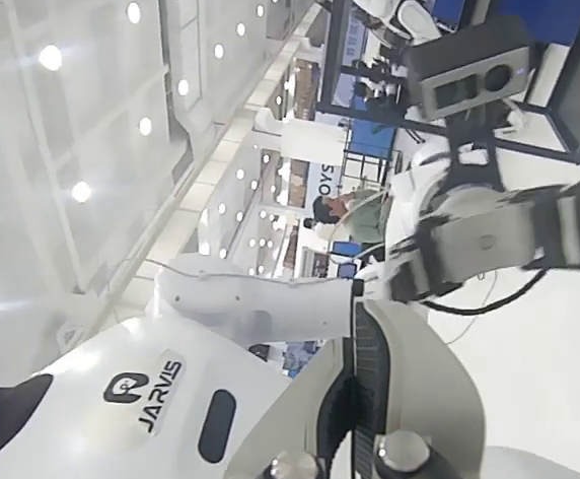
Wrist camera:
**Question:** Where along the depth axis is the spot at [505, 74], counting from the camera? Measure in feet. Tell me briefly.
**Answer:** Estimated at 0.9 feet.

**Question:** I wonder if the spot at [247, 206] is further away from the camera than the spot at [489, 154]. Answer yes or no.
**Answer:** Yes.

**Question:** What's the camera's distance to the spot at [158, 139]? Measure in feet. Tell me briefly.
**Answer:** 17.5 feet.

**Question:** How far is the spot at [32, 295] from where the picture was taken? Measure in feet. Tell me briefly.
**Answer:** I'd say 12.8 feet.

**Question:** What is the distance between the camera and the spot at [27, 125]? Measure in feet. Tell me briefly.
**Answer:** 12.6 feet.

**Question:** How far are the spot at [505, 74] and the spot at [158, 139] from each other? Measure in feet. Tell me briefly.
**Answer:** I get 17.5 feet.

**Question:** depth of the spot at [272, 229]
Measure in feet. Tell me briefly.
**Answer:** The camera is 18.5 feet from the spot at [272, 229].

